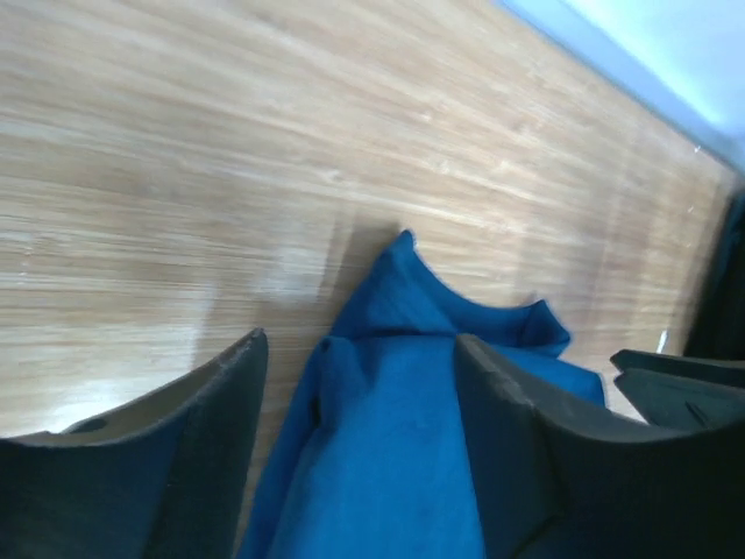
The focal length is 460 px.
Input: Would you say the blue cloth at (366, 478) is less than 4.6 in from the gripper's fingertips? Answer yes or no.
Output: yes
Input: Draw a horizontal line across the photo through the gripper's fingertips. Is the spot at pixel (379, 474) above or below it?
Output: below
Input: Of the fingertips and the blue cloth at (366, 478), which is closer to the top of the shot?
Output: the fingertips
